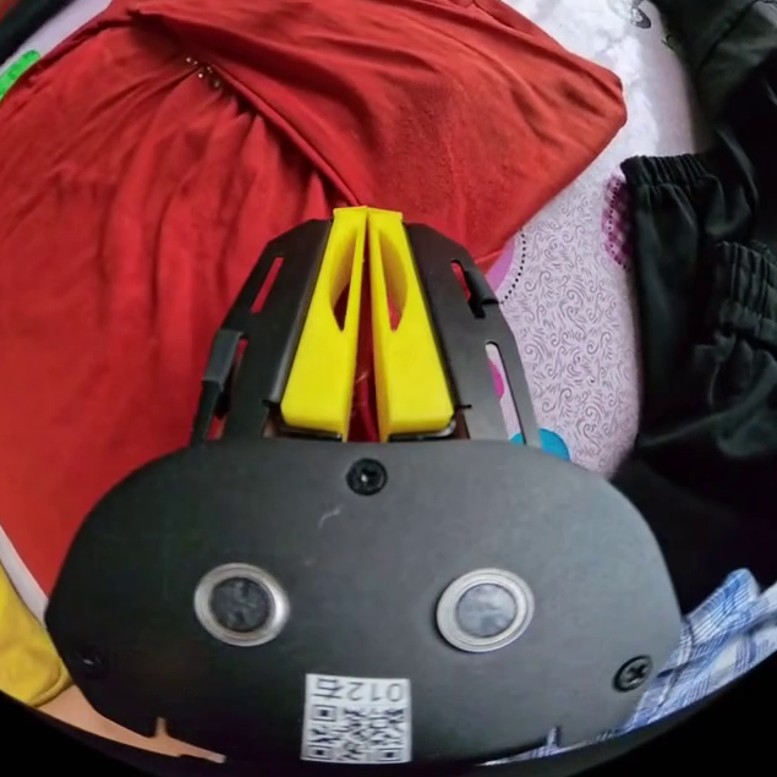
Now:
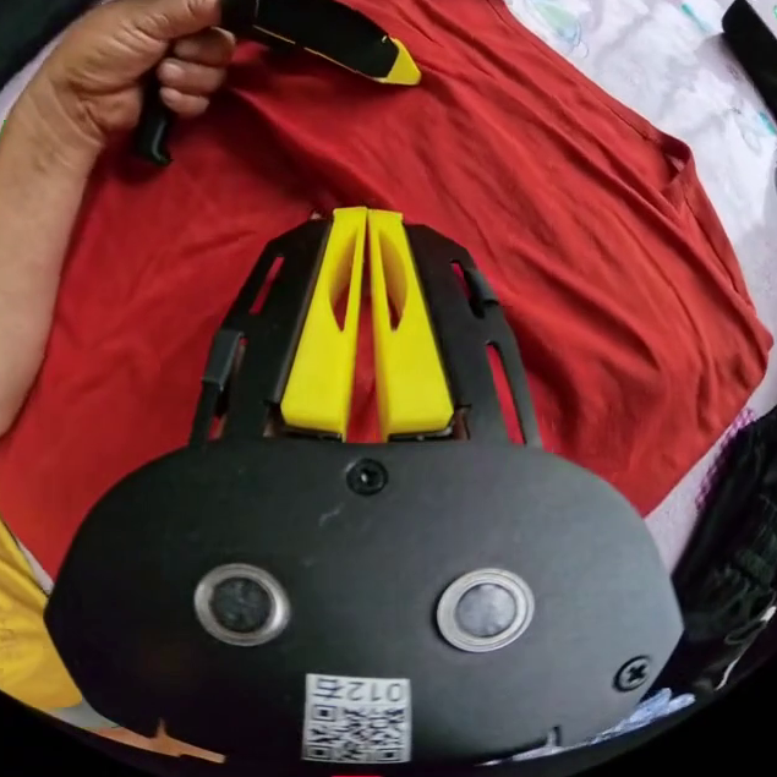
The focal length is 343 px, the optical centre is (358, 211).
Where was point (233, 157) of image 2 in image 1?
[145, 48]
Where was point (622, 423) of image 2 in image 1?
[426, 126]
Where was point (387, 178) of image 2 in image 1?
[233, 27]
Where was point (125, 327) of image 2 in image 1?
[60, 159]
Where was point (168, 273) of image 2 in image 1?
[95, 116]
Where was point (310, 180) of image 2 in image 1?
[187, 41]
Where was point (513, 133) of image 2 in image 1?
out of view
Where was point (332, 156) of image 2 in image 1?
[199, 22]
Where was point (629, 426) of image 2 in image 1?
[436, 128]
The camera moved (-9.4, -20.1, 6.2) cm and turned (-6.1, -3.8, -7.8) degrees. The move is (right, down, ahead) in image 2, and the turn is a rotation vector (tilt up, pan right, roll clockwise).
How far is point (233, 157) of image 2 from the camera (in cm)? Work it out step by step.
Match in image 1: (145, 48)
Lens distortion: too large to triangulate
Estimated depth ≈ 24.4 cm
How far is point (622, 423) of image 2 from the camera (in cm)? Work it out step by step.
Match in image 1: (426, 126)
Lens distortion: too large to triangulate
Estimated depth ≈ 14.8 cm
